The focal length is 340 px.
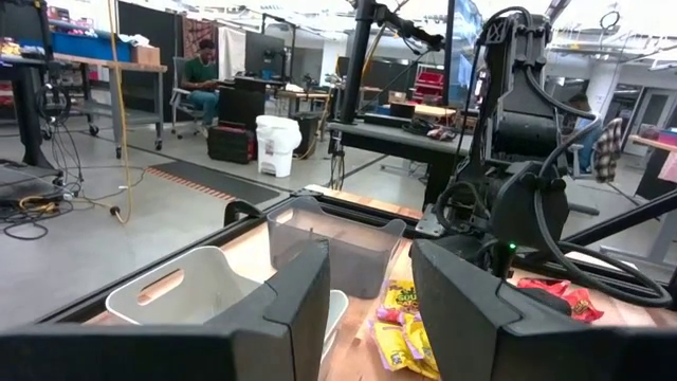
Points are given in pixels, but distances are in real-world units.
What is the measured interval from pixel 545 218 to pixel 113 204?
3.036 m

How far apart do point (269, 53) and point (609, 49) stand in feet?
14.519

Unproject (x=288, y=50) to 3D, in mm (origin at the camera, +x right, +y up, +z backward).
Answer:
(-737, 1984, -4732)

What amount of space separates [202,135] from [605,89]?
5.690 m

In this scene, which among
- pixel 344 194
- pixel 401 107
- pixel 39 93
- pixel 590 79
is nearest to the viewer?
pixel 344 194

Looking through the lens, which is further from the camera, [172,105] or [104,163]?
[172,105]

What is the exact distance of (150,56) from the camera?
3.698 metres

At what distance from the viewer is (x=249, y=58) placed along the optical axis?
4.528m

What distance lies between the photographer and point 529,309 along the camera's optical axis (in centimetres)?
6.3

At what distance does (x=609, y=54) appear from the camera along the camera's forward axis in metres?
4.393

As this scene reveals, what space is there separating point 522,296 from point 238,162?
4267mm

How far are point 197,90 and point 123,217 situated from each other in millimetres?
2875

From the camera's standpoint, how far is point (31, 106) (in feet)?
8.968

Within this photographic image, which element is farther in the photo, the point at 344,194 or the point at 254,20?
the point at 254,20

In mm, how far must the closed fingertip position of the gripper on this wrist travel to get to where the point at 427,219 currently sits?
664

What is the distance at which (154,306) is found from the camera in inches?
13.90

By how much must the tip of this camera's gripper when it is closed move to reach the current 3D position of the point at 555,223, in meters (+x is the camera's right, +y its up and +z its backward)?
(0.178, -0.008, -0.189)

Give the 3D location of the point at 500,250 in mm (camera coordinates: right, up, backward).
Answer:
(172, -61, -368)

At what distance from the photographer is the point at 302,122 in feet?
15.136

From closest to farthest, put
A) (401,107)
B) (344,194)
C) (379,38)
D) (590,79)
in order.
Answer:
(344,194) → (379,38) → (401,107) → (590,79)

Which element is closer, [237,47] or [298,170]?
[298,170]

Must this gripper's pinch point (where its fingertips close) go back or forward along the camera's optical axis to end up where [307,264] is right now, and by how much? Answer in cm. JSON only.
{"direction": "back", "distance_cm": 2.4}

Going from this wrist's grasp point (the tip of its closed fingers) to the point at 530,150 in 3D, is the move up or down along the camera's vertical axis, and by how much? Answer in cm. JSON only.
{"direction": "up", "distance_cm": 6.4}

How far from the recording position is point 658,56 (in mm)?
4208

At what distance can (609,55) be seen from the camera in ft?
14.458

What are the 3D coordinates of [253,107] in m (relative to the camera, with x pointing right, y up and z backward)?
(-1.103, 1.077, -4.283)

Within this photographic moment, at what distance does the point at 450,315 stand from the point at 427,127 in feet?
3.670
